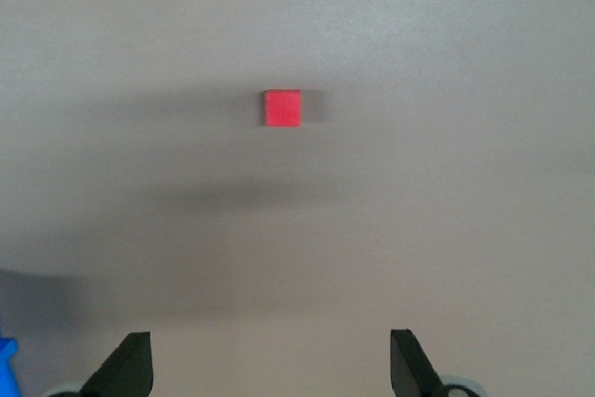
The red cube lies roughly 30 cm from the fingertips.
